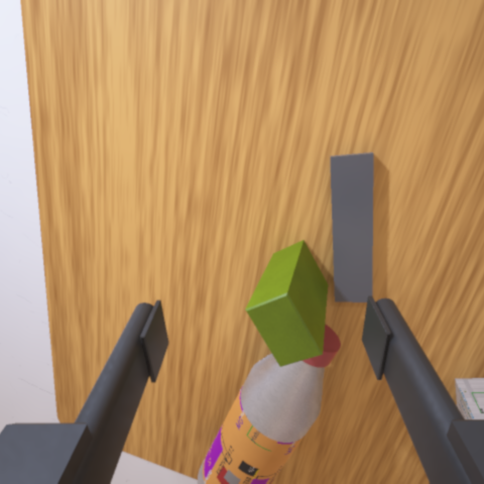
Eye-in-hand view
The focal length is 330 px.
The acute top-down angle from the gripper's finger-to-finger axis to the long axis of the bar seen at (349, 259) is 85°.
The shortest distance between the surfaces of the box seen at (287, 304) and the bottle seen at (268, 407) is 0.6 cm.
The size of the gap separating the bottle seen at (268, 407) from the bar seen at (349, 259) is 1.6 cm.
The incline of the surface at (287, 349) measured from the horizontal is 0°.
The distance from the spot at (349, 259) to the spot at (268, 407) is 10.6 cm.
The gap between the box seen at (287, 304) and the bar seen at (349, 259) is 0.4 cm.
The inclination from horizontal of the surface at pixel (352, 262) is 0°.
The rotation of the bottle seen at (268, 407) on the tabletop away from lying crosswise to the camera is 69°.
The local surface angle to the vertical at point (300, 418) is 53°.
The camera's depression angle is 64°.
